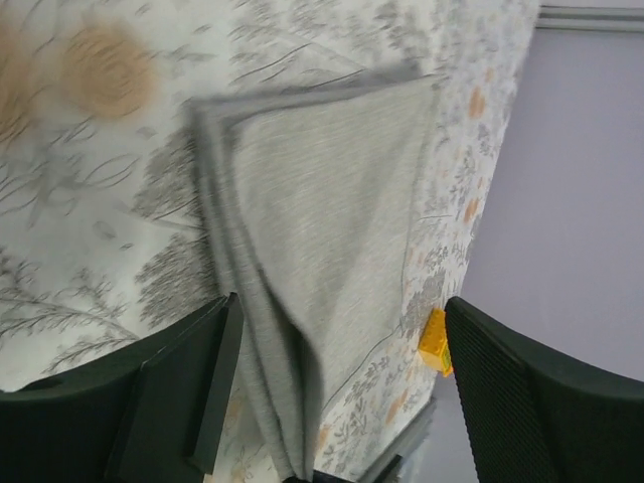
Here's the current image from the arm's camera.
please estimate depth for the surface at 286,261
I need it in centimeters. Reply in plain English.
The camera sees the surface at 286,261 at a depth of 25.3 cm.
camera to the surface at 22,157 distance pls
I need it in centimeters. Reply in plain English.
The estimated depth of the surface at 22,157 from the camera is 12.7 cm.
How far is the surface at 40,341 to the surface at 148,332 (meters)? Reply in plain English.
A string stretched from the surface at 40,341 to the surface at 148,332 would measure 0.042 m.
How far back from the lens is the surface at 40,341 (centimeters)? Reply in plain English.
From where the picture was taken, the surface at 40,341 is about 14.5 cm away.
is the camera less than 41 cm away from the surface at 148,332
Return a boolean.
true
